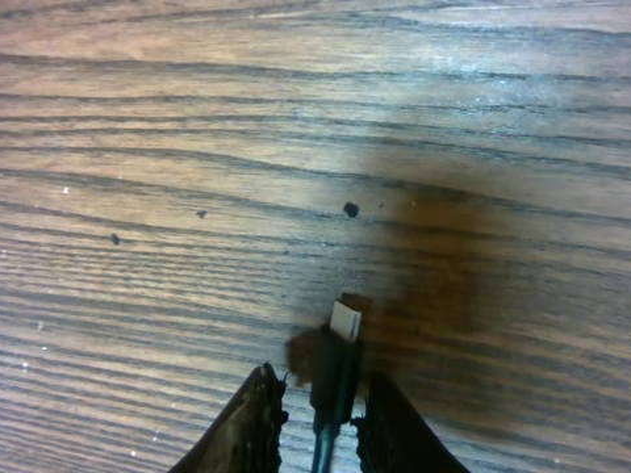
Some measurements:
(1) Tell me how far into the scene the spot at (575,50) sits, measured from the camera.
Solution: ~8.4 centimetres
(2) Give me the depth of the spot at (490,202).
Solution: ~9.1 centimetres
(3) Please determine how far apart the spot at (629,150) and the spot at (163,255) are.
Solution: ~11.0 centimetres
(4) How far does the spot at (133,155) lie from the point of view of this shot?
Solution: ~11.3 centimetres
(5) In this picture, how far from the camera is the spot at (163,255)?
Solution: ~11.4 centimetres
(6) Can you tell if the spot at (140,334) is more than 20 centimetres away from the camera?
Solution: no
